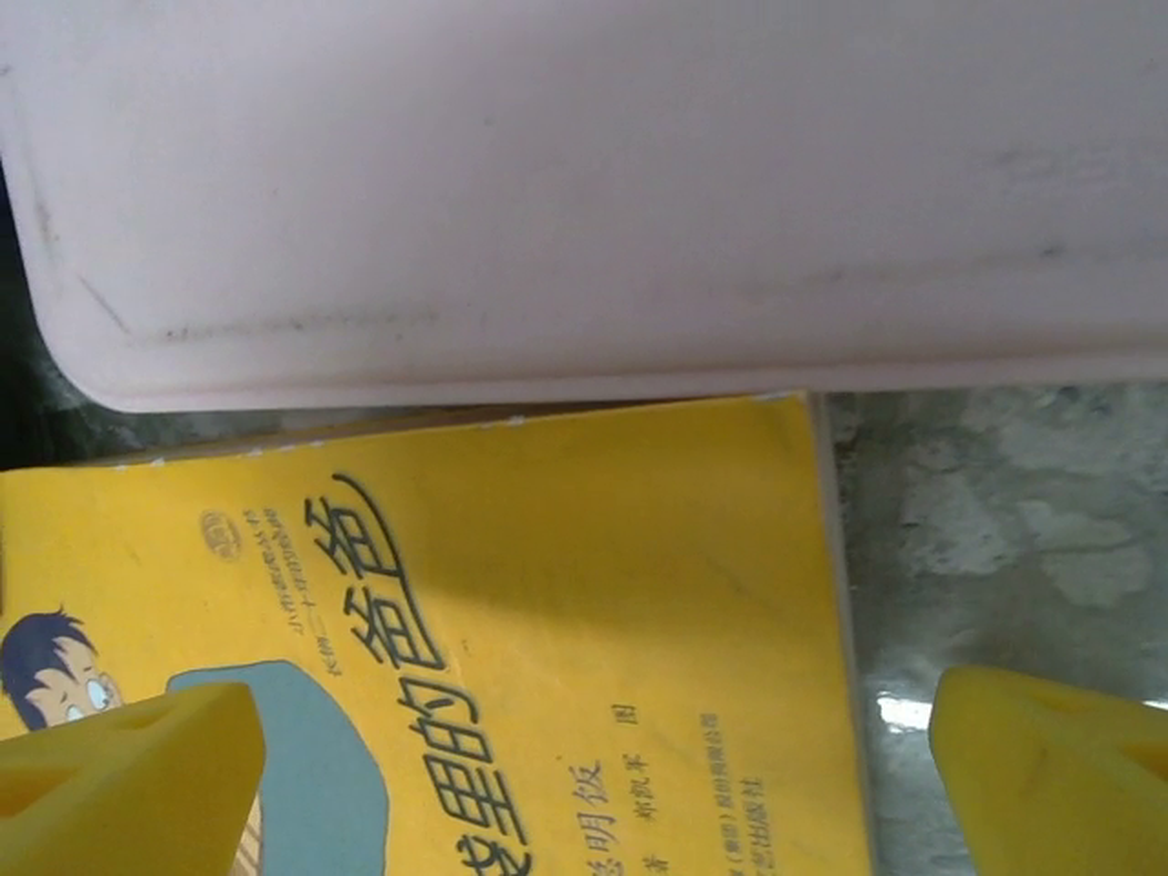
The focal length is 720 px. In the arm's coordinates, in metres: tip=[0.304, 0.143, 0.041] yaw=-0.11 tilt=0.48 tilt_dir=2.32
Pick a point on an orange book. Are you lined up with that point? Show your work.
Orange book: pixel (603, 548)
Going straight down, the gripper lands at: (613, 684)
Gap right in the picture ≈ -0.001 m
Gap up in the picture ≈ 0.020 m
Picture right, in the arm's axes = (cos(yaw), sin(yaw)) = (cos(-0.11), sin(-0.11)) = (0.994, -0.110)
Picture up, in the arm's axes = (-sin(yaw), cos(yaw)) = (0.110, 0.994)
Move = gap right · picture right + gap up · picture up = -0.001 · (0.994, -0.110) + 0.020 · (0.110, 0.994) = (0.001, 0.020) m
New position = tip + move = (0.304, 0.143) + (0.001, 0.020) = (0.305, 0.163) m
Length of the move = √(0.001² + 0.020²) = 0.02002 m
Lined up (within 0.02 m)? 0.02002 ≥ 0.02, so no
